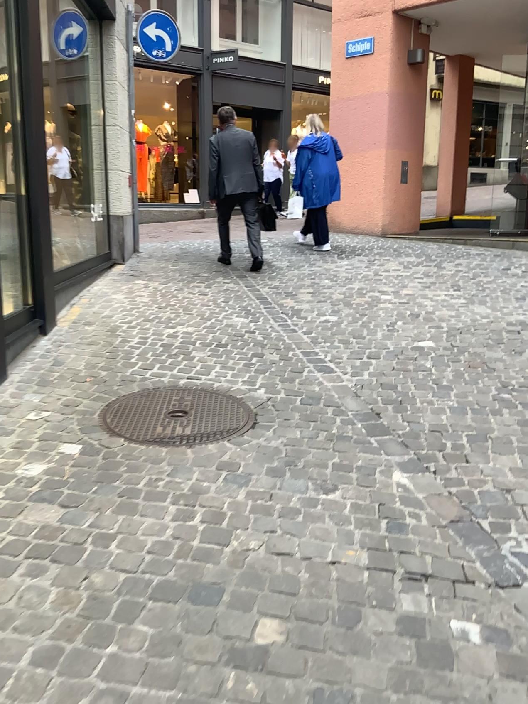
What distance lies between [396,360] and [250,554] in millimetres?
2243

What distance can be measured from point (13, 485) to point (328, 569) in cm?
122

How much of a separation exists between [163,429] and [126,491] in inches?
23.5

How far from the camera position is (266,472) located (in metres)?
2.74

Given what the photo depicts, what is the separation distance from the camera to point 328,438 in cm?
309

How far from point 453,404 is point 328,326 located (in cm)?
152

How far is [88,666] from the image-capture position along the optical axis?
1685 millimetres

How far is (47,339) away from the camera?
14.0 ft

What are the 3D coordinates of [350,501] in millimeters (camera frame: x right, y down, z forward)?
(328, 566, 2548)

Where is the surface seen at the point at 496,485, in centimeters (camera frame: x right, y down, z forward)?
(94, 54, 270)

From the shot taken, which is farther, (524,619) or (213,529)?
(213,529)

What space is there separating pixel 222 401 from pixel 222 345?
0.94 meters

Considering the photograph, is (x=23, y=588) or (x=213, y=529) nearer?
(x=23, y=588)

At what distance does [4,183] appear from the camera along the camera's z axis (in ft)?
13.2

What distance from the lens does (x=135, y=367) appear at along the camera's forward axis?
390 centimetres

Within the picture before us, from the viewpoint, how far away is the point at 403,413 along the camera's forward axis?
3381 mm

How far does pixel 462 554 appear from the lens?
2.25m

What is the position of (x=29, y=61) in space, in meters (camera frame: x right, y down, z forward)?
(-1.45, -1.79, 4.03)

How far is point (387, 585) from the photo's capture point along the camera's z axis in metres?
2.07

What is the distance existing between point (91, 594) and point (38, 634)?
0.19m
